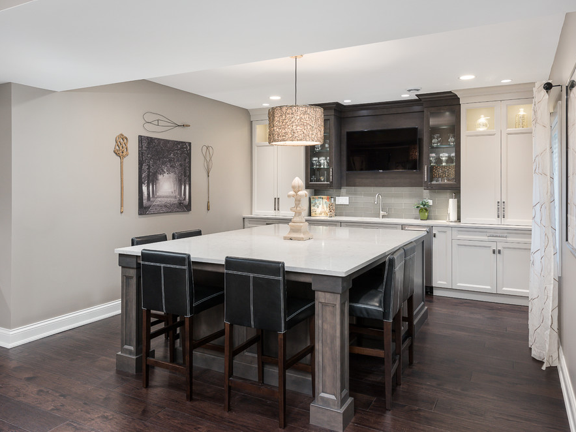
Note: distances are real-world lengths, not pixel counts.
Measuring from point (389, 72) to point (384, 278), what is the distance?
8.81 ft

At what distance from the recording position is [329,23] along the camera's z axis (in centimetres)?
242

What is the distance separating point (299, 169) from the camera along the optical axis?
6.45 metres

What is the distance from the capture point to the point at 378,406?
2632 mm

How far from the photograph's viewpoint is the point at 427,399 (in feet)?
8.96

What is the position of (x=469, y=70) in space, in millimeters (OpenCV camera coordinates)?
(1822, -1461, 4454)

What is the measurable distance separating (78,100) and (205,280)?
224cm

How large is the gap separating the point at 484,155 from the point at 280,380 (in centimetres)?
406

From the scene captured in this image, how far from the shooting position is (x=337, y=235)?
4001 millimetres

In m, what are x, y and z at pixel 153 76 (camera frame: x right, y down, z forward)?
(-1.07, -1.11, 3.46)

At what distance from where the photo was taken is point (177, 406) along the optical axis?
2.60 meters

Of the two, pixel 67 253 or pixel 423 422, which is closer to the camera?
pixel 423 422

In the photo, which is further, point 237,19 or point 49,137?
point 49,137

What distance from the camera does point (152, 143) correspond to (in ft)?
15.8

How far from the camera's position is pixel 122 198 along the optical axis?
451cm

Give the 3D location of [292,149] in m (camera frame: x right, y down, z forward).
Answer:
(0.07, -0.99, 6.49)

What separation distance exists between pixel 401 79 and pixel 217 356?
347 centimetres

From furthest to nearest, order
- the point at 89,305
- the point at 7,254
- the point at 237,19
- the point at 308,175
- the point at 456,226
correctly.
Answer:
the point at 308,175 > the point at 456,226 > the point at 89,305 > the point at 7,254 > the point at 237,19

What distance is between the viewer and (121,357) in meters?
3.09

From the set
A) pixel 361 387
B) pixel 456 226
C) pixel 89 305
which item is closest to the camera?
pixel 361 387

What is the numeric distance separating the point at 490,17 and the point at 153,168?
3.64 m

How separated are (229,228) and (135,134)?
2109 millimetres

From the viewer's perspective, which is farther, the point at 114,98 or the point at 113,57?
the point at 114,98
